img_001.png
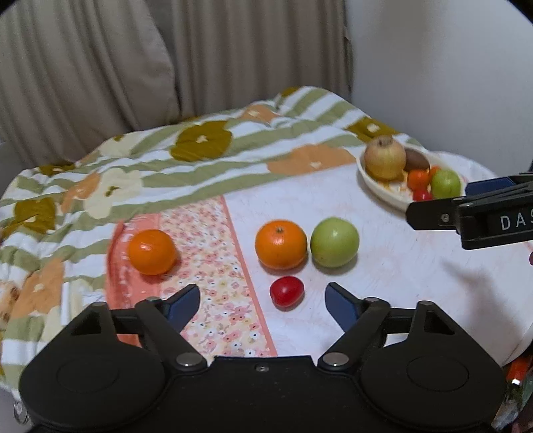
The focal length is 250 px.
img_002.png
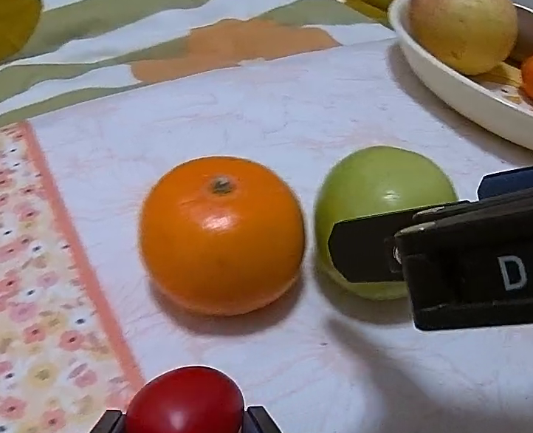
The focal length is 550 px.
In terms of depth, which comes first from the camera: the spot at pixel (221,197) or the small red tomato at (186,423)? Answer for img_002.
the small red tomato at (186,423)
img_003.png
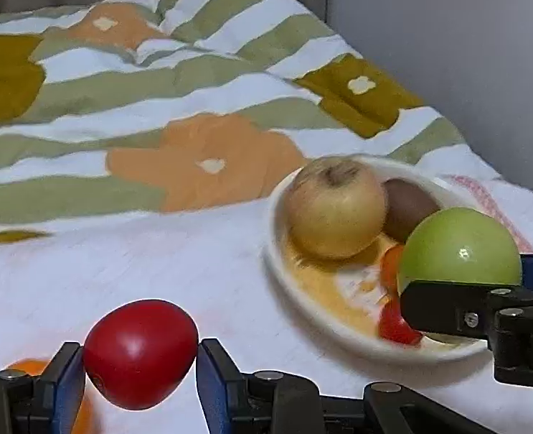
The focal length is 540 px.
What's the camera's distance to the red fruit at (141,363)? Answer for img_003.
5.3 inches from the camera.
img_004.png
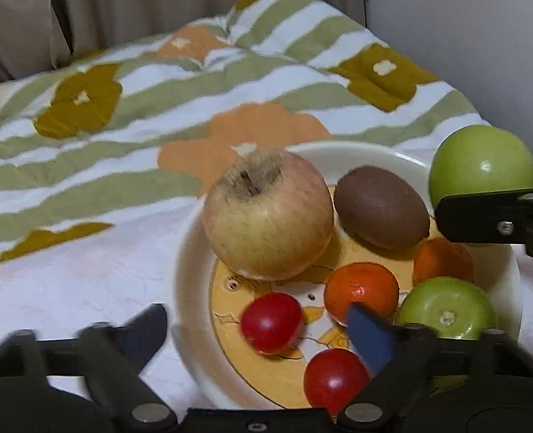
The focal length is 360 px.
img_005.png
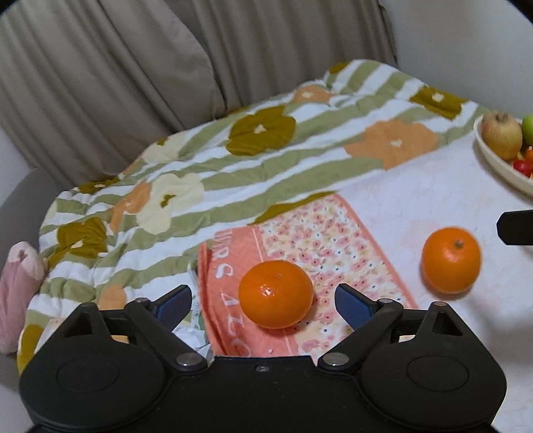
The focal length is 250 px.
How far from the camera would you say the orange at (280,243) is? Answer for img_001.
The depth is 10.3 inches.
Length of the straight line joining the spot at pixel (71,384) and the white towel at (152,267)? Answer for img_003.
Around 10.2 inches, point to point.
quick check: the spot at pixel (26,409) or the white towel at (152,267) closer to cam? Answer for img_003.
That's the spot at pixel (26,409).
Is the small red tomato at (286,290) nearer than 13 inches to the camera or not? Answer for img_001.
yes
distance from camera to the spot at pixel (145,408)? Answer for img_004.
That's 2.4 inches.
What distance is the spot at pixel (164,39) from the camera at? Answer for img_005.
About 29.2 inches.
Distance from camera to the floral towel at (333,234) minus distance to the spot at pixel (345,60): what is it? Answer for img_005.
Approximately -33.2 inches.
